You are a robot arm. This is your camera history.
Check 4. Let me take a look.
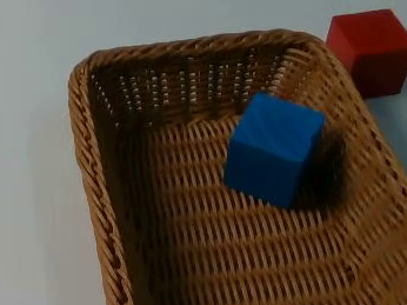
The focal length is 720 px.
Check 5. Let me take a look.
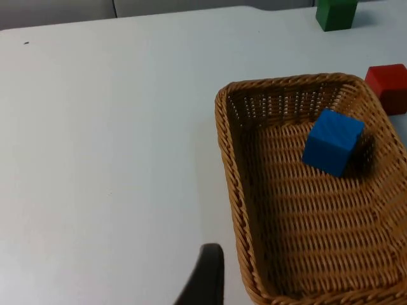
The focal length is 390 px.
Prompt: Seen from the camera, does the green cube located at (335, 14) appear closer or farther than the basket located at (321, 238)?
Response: farther

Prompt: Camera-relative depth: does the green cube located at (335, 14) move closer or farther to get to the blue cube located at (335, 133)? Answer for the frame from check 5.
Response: closer

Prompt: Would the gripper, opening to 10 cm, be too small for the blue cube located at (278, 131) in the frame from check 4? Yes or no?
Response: No.

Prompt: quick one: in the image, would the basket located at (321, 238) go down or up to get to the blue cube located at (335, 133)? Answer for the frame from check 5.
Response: up

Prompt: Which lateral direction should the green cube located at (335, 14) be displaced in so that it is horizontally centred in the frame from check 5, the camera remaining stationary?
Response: left

